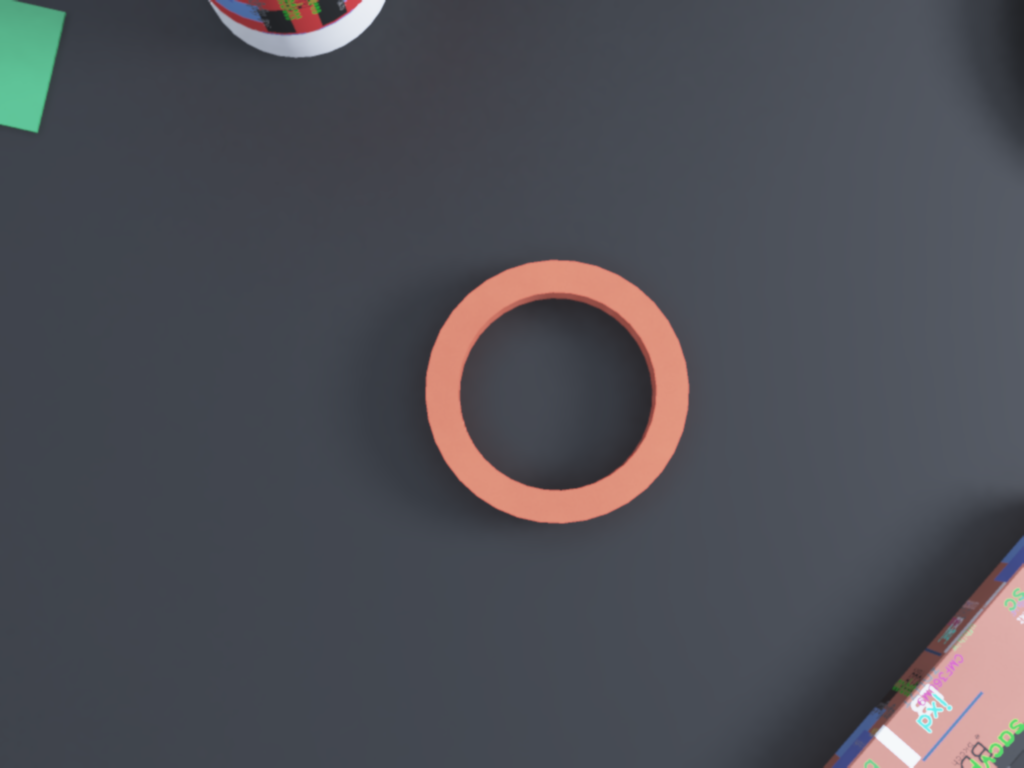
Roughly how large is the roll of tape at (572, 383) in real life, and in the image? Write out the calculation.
Actual size ≈ 10.0 cm
Endpoints: (440, 450), (674, 333)
Size in the image = sqrt((674 - 440)^2 + (450 - 333)^2) = 262 px
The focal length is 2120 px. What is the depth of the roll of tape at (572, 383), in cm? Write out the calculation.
Distance = focal length * actual size / size in the image = 2120 * 10.0 / 262 = 80.9 cm
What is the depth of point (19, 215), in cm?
83.7
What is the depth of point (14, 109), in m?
0.837
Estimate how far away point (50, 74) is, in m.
0.839
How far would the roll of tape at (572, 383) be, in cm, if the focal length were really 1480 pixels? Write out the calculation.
Distance = focal length * actual size / size in the image = 1480 * 10.0 / 262 = 56.5 cm
